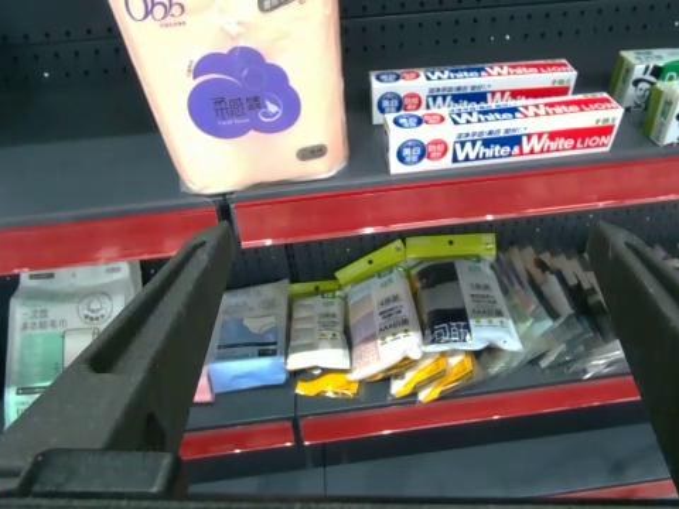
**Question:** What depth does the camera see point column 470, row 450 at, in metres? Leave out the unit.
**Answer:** 0.999

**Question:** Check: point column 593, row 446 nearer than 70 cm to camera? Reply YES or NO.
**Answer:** NO

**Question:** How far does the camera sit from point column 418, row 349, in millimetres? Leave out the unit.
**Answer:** 676

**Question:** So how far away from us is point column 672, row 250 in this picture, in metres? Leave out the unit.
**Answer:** 0.882

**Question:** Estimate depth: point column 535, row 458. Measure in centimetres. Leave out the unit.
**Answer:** 97.8

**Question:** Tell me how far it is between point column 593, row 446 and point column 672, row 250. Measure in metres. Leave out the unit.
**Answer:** 0.451

